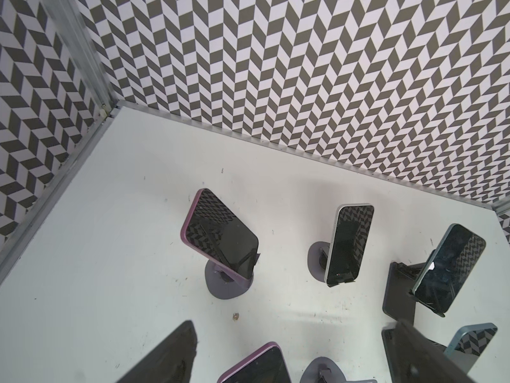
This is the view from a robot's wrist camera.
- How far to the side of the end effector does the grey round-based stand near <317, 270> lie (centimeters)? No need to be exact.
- 6 centimetres to the right
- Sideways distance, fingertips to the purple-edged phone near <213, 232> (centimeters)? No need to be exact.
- 10 centimetres to the left
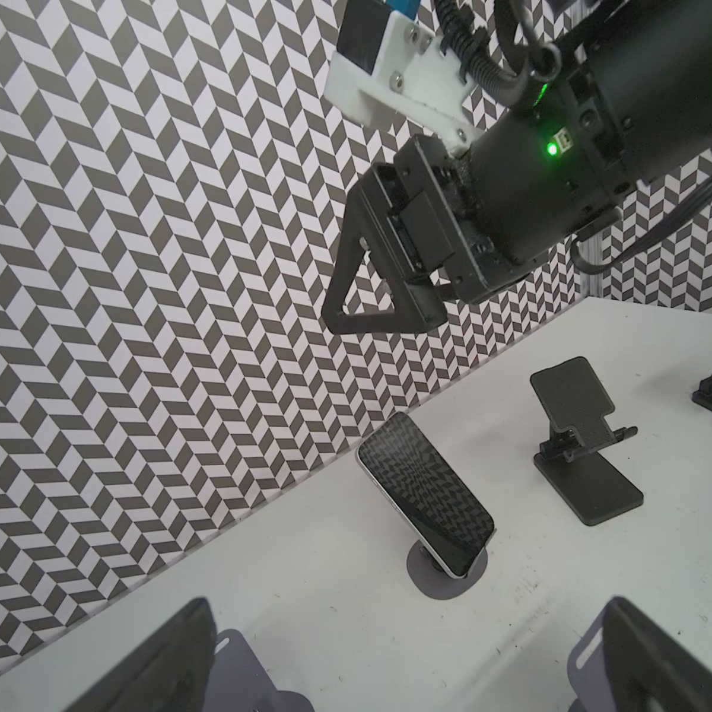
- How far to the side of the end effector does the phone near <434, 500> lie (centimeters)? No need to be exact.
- 4 centimetres to the right
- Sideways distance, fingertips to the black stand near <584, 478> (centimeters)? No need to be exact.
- 21 centimetres to the right
